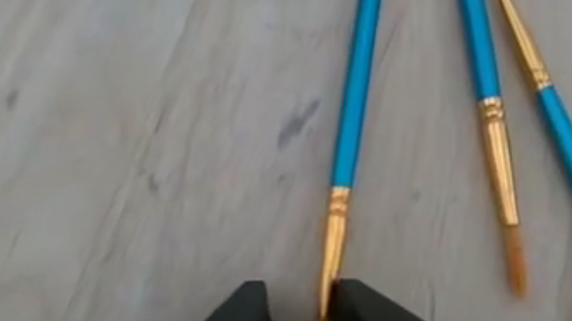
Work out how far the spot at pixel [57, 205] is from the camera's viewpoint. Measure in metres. 0.108
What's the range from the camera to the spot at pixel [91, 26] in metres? 0.118
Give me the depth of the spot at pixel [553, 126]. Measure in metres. 0.122
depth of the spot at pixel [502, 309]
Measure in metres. 0.112
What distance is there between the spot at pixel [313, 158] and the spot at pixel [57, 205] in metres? 0.053
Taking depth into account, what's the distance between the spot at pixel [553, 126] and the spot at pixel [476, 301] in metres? 0.041
